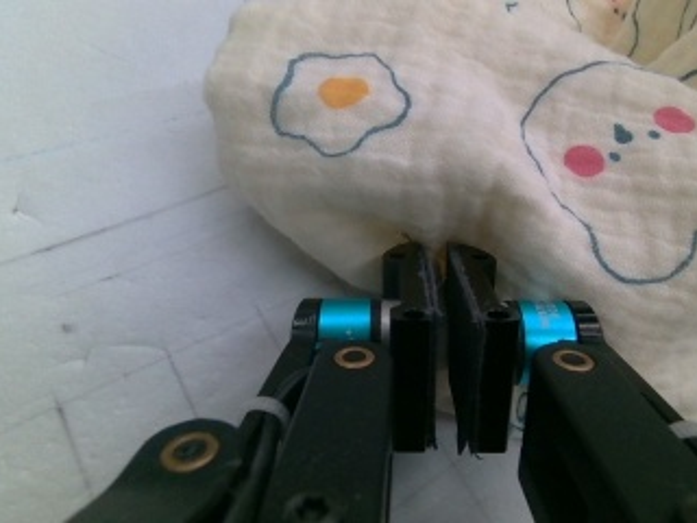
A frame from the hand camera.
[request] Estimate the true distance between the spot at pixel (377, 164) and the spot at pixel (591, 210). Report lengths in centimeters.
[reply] It's about 4.3 centimeters.
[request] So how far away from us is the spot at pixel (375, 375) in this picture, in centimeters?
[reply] Roughly 6.6 centimeters.
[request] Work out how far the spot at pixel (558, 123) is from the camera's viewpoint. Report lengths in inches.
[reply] I'd say 3.7 inches.
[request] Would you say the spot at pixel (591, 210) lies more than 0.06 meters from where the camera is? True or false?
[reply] true
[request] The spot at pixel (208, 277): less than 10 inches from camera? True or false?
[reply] true
